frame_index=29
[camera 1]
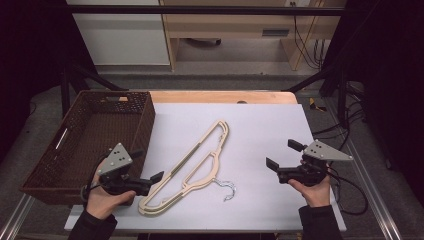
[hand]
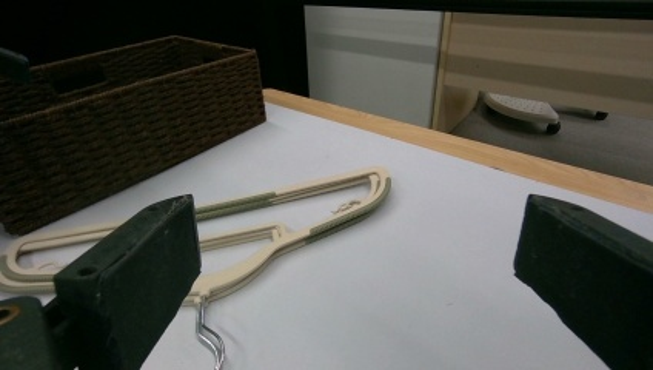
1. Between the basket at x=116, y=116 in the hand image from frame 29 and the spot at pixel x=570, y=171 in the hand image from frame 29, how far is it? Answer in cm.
57.8 centimeters
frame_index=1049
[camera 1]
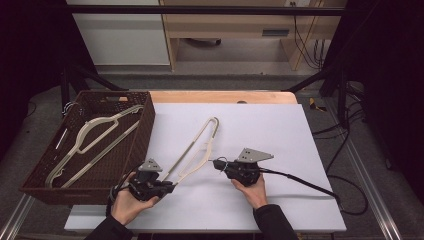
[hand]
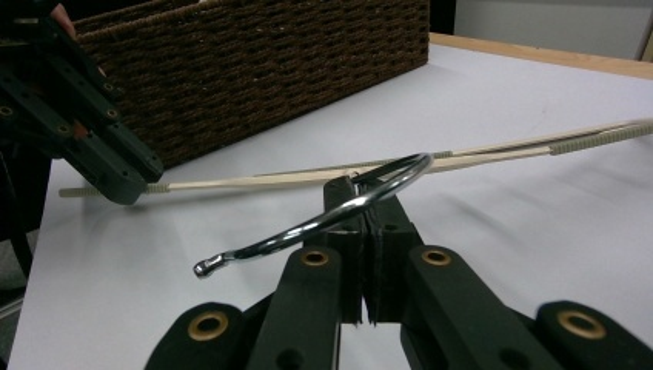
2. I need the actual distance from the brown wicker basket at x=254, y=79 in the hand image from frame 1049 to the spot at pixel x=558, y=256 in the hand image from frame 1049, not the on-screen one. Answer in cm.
26.9 centimeters
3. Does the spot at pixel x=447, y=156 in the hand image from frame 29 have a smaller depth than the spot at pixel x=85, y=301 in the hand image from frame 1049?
No
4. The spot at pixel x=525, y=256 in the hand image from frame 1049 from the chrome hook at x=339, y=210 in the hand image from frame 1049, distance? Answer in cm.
13.3 centimeters
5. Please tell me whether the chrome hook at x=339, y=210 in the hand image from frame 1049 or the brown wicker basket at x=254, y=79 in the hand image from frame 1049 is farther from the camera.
The brown wicker basket
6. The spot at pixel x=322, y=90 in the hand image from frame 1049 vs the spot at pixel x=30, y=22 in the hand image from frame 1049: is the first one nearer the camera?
No
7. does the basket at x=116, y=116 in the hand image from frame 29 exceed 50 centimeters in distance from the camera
No
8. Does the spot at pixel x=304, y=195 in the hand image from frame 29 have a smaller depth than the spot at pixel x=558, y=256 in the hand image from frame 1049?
No
